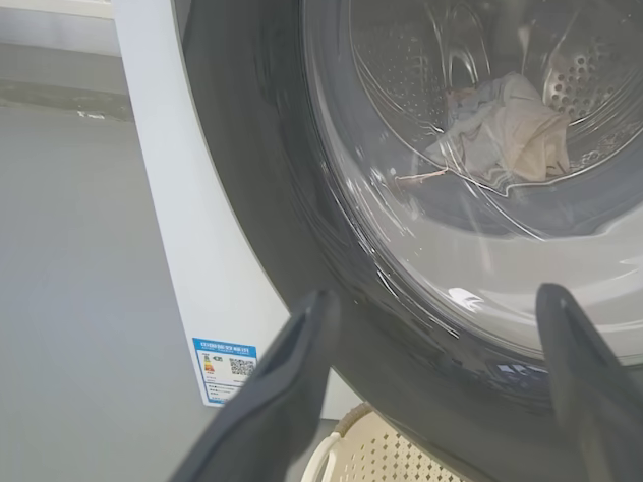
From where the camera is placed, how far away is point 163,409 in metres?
0.623

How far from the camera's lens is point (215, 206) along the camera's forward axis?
17.10 inches

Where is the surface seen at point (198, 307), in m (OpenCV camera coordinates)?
(-0.109, 0.061, 0.507)

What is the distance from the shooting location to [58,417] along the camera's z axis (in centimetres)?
62.4

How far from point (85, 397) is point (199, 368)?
168mm

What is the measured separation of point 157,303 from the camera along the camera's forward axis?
29.87 inches

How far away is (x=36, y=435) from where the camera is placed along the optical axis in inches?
23.84

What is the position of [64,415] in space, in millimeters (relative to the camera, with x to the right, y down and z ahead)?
(-271, 188, 625)

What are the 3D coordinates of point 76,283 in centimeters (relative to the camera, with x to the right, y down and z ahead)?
(-33.4, 5.8, 80.1)

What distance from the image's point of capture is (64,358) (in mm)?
693

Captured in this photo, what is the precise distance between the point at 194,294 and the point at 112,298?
0.324m

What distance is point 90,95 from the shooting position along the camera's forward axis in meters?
1.071

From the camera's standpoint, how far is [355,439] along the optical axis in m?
0.451

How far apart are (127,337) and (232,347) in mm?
242

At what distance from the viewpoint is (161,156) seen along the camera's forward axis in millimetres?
419
